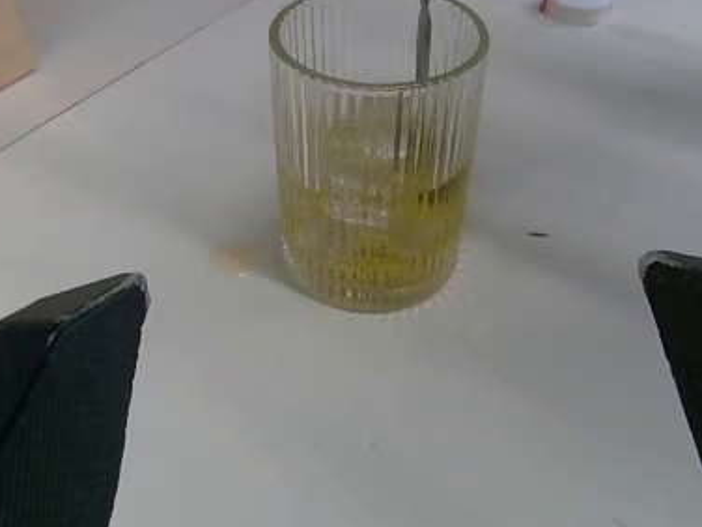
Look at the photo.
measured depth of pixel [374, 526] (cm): 20.8
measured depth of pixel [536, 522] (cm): 20.8
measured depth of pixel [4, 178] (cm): 31.5
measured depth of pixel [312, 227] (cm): 24.5
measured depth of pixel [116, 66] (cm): 37.6
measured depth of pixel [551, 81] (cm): 36.6
